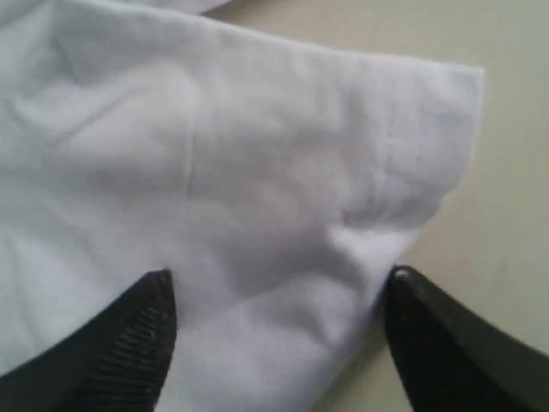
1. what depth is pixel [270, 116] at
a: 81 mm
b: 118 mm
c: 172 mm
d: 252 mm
b: 118 mm
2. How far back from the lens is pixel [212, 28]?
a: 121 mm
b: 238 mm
a: 121 mm
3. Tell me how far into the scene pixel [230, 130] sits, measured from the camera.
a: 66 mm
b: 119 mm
b: 119 mm
